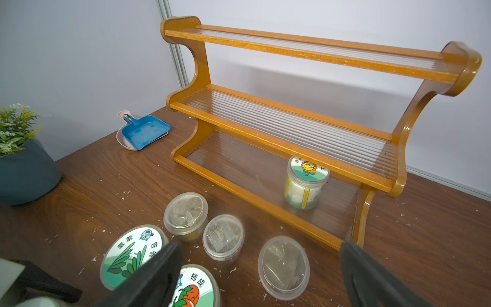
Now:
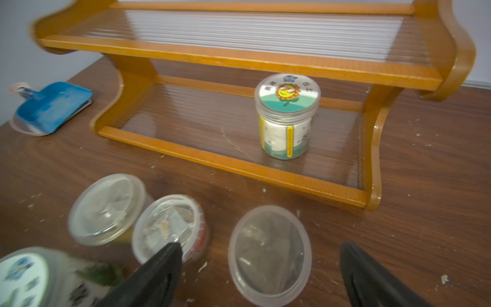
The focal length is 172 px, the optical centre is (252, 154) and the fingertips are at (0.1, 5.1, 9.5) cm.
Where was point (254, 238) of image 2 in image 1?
[275, 255]
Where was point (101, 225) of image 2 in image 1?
[180, 223]
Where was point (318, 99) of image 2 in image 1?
[327, 176]
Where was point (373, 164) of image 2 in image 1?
[360, 227]
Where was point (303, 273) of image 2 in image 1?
[303, 283]
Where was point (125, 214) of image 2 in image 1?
[195, 220]
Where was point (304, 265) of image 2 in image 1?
[303, 279]
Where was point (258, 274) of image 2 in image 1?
[275, 276]
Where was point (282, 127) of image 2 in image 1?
[302, 188]
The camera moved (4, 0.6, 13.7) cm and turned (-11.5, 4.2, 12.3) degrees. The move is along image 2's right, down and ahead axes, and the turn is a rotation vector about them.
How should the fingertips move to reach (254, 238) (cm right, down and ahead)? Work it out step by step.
In image 1: (275, 255)
Lens distortion: small, but non-square pixels can throw off triangulation
Depth: about 17.3 cm
Right of the camera: about 0.2 cm
Down from the camera: about 7.9 cm
Offset = (right, down, depth) - fingertips = (0.2, 7.9, 17.3) - (0.1, 5.1, 9.5) = (0.1, 2.8, 7.8) cm
Between the fingers? no
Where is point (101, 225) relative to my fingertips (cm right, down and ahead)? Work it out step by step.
In image 1: (180, 223)
Lens distortion: small
With the camera's turn undone = (180, 223) rotated by (11.5, -4.2, -12.3) degrees = (183, 201)
Shift in x = 183 - 101 = 82 px
Pixels from centre = 183 - 252 = -69 px
Depth = (focal length * move right - pixels from centre * move ahead) / shift = (172 * 4 - (-69) * 13.7) / 82 = (688 - (-945.3)) / 82 = 1633.3 / 82 = 19.9 cm
Right of the camera: about -17.5 cm
Down from the camera: about 7.6 cm
Offset = (right, down, depth) - fingertips = (-17.5, 7.6, 19.9) - (0.1, 5.1, 9.5) = (-17.6, 2.5, 10.4) cm
Between the fingers? no
